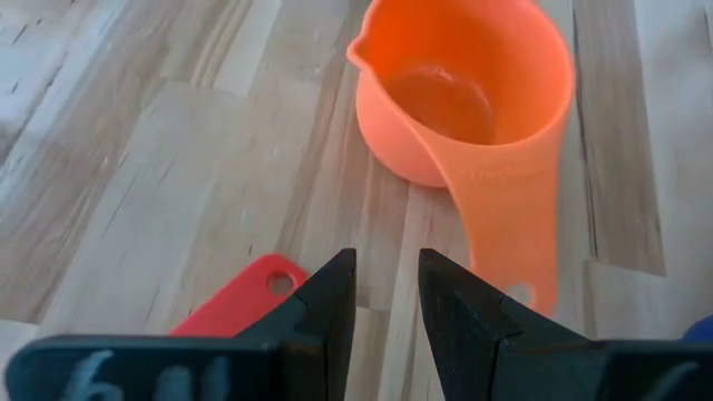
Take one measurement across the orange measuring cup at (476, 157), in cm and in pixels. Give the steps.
Physical size ≈ 7.4 cm
Opposite edges: (377, 157), (558, 157)
Apparent size = 558 - 377 = 181 px
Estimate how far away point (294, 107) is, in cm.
18.3
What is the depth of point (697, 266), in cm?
18.1
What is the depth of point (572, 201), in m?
0.186
